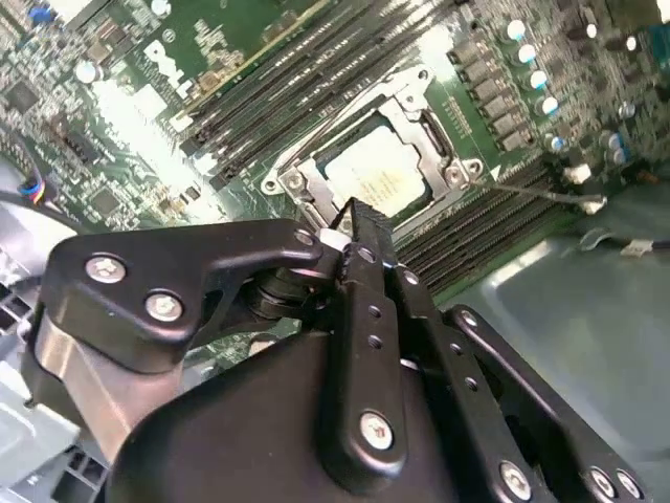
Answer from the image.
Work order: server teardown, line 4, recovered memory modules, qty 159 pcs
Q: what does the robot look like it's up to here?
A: It seems to be reaching toward the processor socket on a computer's circuit board, maybe to service it.
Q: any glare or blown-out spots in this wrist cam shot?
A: Yes, there are bright washed-out patches on parts of the board and the chip's metal lid.
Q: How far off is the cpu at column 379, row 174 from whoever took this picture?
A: ~216mm.
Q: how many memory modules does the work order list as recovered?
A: 159 pcs
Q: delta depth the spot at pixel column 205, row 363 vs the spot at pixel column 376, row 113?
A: ~73mm.
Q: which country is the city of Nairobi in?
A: Kenya
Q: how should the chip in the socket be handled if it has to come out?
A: Release the latch, hold by edges, avoid static
